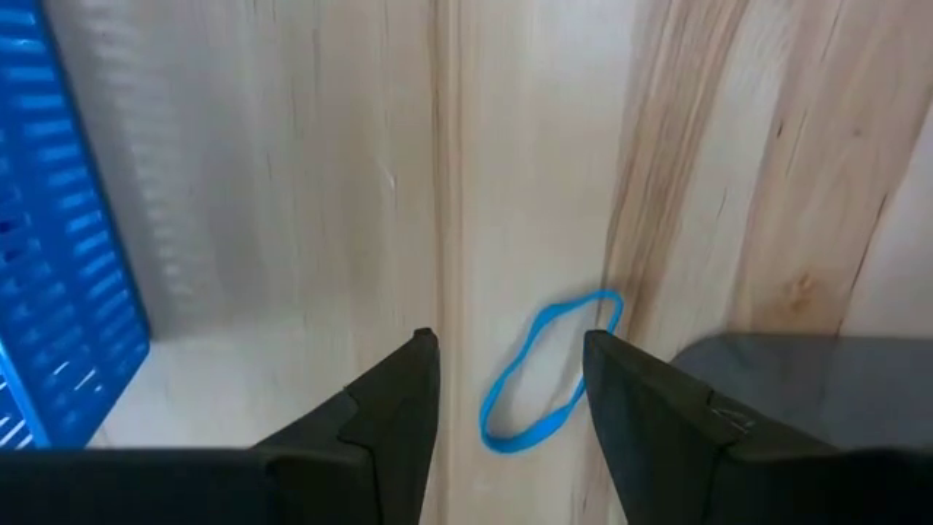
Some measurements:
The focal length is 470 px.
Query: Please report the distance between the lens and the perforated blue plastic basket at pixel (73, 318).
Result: 5.4 inches
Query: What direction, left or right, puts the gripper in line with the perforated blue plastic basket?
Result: left
